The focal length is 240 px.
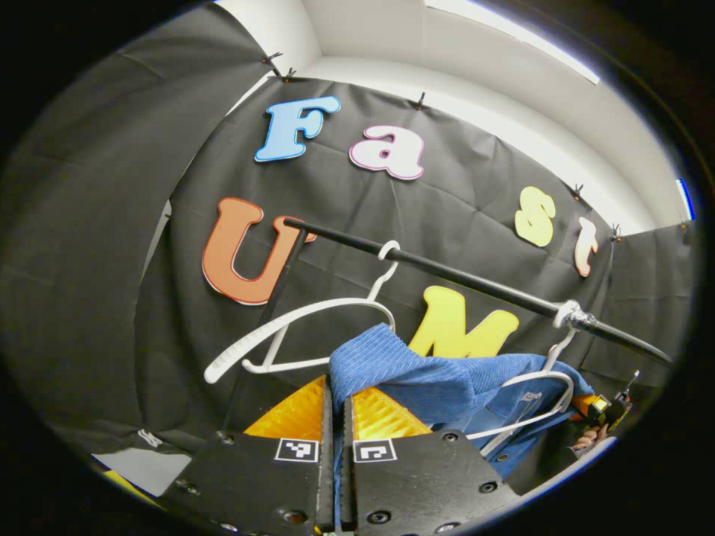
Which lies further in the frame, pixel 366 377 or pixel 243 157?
pixel 243 157

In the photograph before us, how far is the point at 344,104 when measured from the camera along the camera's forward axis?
2.140ft

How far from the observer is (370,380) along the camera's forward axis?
11.7 centimetres

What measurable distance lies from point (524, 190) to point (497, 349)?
0.582 m

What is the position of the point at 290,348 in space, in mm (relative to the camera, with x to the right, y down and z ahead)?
(-169, 231, 556)

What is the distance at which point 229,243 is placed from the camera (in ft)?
1.879

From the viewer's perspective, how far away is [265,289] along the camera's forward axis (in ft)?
1.816

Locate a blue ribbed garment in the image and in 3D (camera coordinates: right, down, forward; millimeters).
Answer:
[430, 376], at (46, 75, 127)

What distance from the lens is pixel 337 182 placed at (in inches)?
24.12

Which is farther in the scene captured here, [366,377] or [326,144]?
[326,144]

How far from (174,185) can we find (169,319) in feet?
1.518

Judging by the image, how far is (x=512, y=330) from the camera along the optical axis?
0.554 metres

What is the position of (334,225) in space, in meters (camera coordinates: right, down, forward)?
(-0.059, -0.122, 0.598)

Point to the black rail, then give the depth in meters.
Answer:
(460, 279), 0.243 meters

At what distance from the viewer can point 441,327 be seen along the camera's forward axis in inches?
21.89

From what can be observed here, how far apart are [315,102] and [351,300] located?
81.0cm

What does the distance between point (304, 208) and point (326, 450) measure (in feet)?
2.005

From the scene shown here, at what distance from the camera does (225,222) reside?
574 mm

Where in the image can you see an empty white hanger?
(304,327)

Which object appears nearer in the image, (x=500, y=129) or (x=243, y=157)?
(x=243, y=157)
